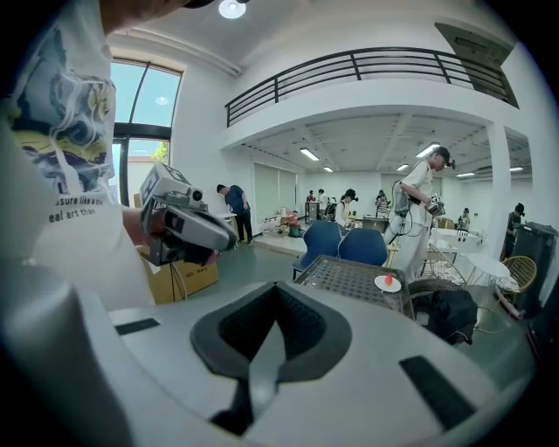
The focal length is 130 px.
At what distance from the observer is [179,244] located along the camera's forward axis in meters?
0.165

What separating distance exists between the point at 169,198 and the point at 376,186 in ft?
21.158

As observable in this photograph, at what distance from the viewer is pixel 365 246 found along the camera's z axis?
3.377 feet

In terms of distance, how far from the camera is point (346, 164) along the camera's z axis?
5125mm

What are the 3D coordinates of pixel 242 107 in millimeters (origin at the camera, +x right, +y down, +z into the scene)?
(-945, -2777, 2701)

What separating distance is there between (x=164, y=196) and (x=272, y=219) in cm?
493.8

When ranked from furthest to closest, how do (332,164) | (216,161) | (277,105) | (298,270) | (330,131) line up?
(332,164), (216,161), (330,131), (277,105), (298,270)

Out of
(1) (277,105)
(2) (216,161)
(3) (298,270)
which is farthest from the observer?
(2) (216,161)

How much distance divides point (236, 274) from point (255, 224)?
8.329 feet

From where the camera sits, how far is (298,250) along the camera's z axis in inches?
123.34

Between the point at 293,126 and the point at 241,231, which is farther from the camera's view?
the point at 241,231

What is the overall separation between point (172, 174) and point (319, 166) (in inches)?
255.53

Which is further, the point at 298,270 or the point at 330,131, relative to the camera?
the point at 330,131

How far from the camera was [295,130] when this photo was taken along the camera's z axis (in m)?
2.711

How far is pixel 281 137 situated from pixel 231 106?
1.765m

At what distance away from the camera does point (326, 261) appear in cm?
95.8

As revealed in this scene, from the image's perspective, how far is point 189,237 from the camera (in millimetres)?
140

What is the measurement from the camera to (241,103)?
2.702 m

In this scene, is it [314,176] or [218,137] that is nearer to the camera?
[218,137]

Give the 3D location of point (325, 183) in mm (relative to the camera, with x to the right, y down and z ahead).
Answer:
(2158, -1592, 5948)

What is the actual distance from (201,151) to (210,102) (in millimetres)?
1461

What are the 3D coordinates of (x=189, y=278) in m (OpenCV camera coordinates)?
(-1.099, 0.756, 1.344)

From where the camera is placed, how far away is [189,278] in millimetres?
1335
